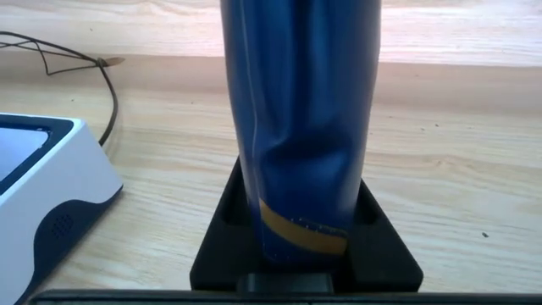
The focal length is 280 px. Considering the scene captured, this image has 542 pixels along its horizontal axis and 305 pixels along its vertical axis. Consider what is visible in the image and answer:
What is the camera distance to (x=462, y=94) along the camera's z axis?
28.7 cm

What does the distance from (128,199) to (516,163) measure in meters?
0.299

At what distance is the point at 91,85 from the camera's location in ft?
1.321

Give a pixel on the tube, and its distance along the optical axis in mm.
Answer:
(301, 127), 52 mm

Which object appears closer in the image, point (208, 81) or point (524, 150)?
point (524, 150)

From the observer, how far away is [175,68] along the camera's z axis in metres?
0.425

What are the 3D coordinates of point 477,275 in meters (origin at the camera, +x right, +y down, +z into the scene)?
(0.111, 0.066, 0.145)

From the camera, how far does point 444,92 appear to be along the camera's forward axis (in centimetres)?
29.1

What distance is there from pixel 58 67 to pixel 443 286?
604 millimetres

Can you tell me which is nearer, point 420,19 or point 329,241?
point 329,241

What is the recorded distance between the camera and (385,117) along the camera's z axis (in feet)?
0.871

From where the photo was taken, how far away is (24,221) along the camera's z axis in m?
0.150

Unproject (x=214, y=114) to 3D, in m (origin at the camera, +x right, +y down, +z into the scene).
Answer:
(-0.059, -0.041, 0.304)

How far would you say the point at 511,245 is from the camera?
15.6cm

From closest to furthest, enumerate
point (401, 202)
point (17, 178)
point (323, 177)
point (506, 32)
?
point (323, 177)
point (17, 178)
point (401, 202)
point (506, 32)

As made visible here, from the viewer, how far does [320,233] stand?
64mm

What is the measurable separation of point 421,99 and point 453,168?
0.105m
